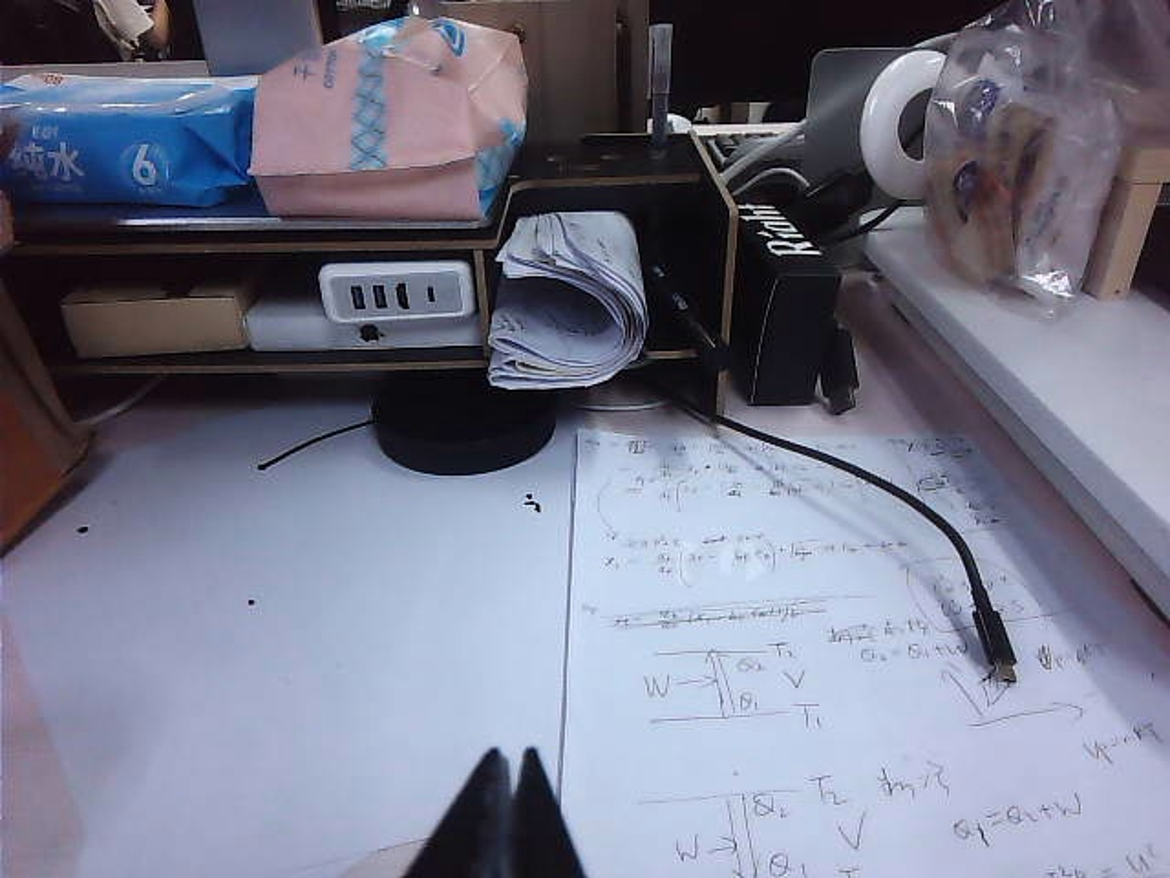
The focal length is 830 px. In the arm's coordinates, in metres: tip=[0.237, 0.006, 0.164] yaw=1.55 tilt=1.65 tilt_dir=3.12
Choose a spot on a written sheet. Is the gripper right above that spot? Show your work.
Written sheet: pixel (823, 641)
Spot straight below the gripper: below the image
Gap right in the image ≈ 0.089 m
Gap up in the image ≈ 0.185 m
Image right, in the arm's axes = (cos(yaw), sin(yaw)) = (cos(1.55), sin(1.55)) = (0.021, 1.000)
Image up, in the arm's axes = (-sin(yaw), cos(yaw)) = (-1.000, 0.021)
Move = gap right × image right + gap up × image up = 0.089 × (0.021, 1.000) + 0.185 × (-1.000, 0.021) = (-0.183, 0.093) m
Target = tip + move = (0.237, 0.006) + (-0.183, 0.093) = (0.054, 0.099) m
Distance to move = √((-0.183)² + 0.093²) = 0.205 m
Lined up (within 0.02 m)? 0.205 ≥ 0.02, so no
